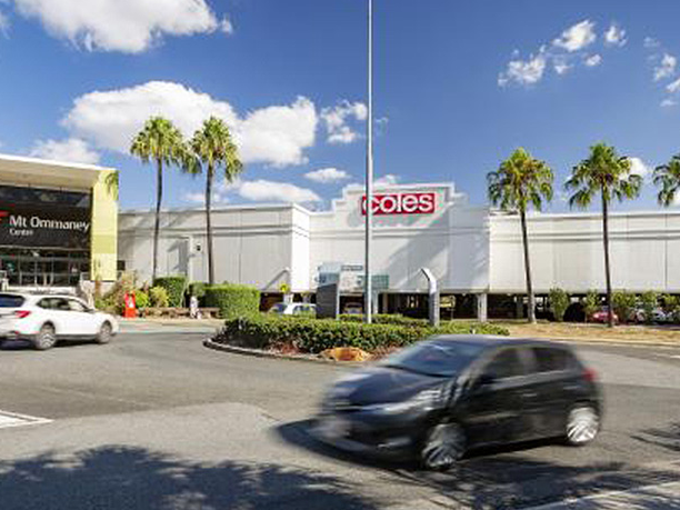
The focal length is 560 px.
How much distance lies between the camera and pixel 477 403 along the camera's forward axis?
251 inches

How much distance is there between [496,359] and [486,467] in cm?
121

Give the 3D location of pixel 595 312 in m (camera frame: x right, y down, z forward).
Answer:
(17.21, 3.88, 38.50)

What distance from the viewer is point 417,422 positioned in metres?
6.04

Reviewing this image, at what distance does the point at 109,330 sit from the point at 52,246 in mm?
23100

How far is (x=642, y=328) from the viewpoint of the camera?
110ft

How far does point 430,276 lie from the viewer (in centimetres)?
1778

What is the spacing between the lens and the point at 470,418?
20.8ft

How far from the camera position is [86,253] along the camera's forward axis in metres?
39.4

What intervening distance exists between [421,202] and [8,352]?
29900mm

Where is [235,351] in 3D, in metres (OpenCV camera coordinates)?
(-3.15, 2.88, 16.59)

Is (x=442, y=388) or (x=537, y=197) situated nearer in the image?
(x=442, y=388)

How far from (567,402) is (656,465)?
1.13 m

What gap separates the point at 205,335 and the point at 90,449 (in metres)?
17.1

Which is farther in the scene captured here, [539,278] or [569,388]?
[539,278]

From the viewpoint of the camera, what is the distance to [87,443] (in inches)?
260

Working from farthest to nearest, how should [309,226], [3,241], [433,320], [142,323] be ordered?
[309,226]
[3,241]
[142,323]
[433,320]

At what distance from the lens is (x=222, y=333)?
19.2 m

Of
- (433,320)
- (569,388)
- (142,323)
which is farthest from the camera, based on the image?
(142,323)

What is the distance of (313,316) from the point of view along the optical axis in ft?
72.6

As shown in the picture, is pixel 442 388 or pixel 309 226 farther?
pixel 309 226

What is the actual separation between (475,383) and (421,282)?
1327 inches

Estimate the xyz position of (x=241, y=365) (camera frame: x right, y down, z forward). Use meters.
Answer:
(-2.48, 2.77, 14.00)
